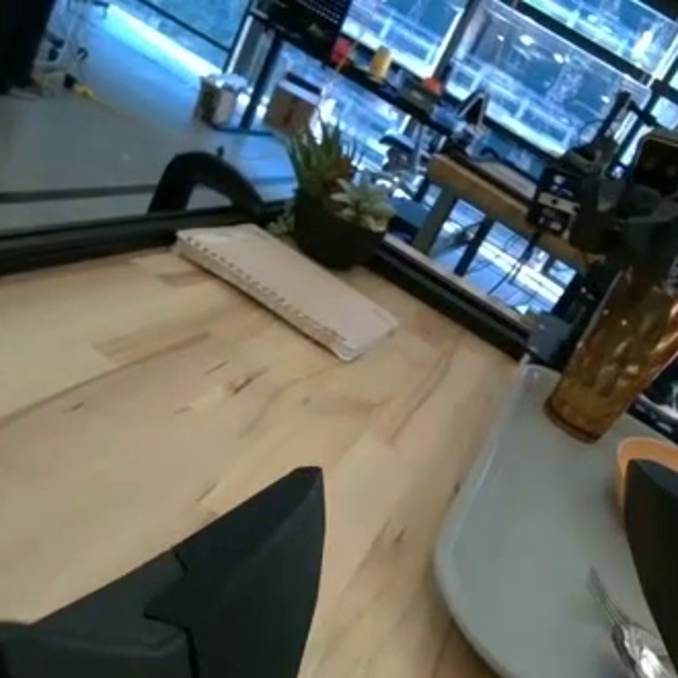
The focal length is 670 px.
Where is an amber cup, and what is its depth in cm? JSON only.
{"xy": [648, 321], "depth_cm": 59.2}
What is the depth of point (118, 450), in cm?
32.7
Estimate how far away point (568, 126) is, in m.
4.58
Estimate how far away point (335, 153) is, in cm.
68.4
